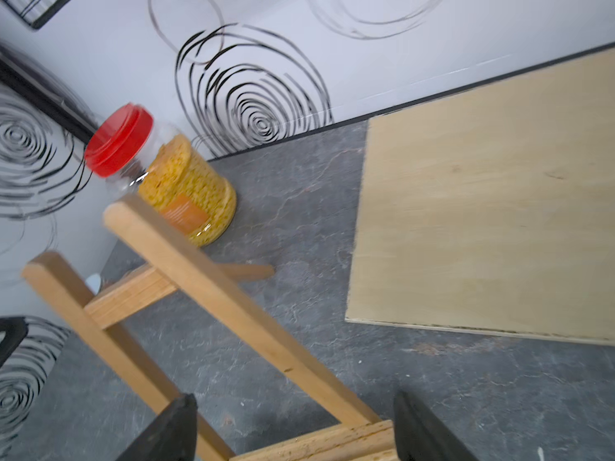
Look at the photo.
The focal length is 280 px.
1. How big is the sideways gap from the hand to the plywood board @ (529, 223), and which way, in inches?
8.6 inches to the right, more or less.
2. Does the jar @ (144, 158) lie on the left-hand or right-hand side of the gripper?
Should be left.
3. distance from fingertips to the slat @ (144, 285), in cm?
Roughly 11.5 centimetres.
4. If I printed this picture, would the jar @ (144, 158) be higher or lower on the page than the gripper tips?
The jar @ (144, 158) is higher in the picture.
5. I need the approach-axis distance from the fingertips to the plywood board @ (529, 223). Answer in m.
Approx. 0.185 metres.
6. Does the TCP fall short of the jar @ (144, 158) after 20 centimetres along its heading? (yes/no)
yes
